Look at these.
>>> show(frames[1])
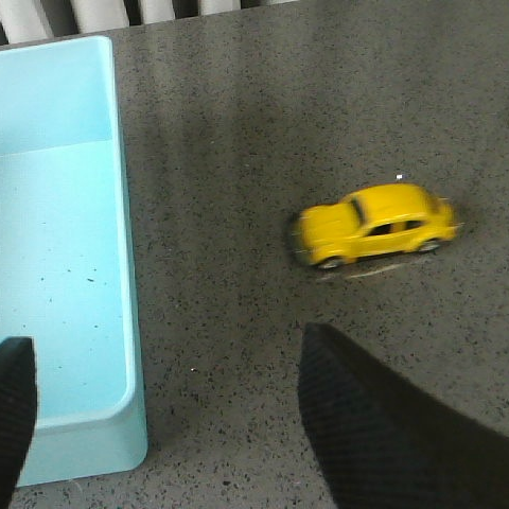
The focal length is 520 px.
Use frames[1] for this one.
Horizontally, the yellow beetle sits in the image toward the right.
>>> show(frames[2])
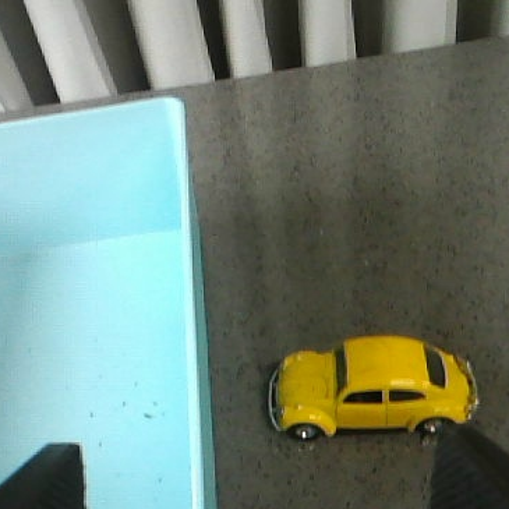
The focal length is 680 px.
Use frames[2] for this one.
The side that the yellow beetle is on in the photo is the right.
